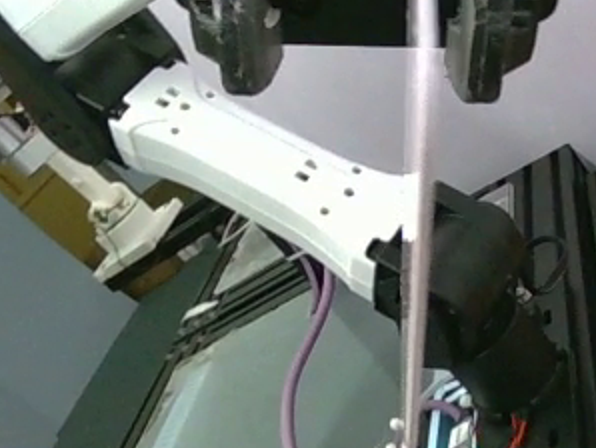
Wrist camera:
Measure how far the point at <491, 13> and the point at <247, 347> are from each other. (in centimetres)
Around 78.9 cm, point to point.
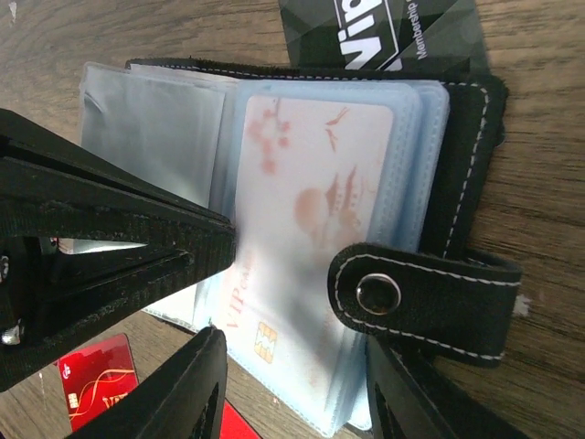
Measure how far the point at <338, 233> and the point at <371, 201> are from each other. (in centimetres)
Around 1.3 cm, point to point.
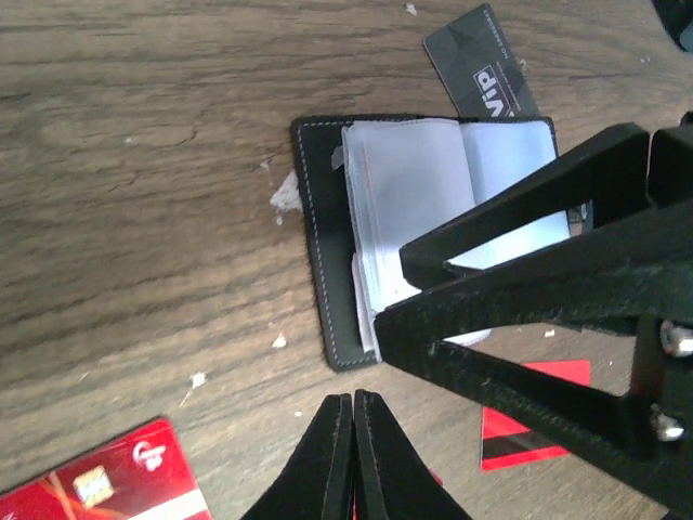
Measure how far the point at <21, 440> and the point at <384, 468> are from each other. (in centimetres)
Around 13.0 cm, point to point.
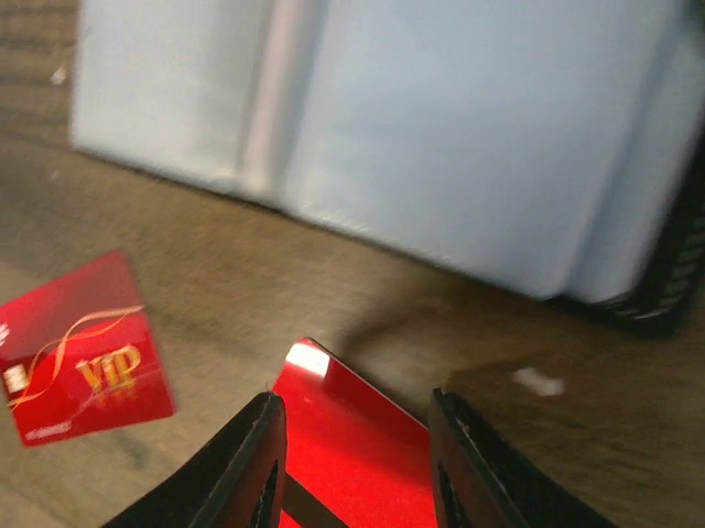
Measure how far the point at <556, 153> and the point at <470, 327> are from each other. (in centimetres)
Around 4.0 cm, point to point.
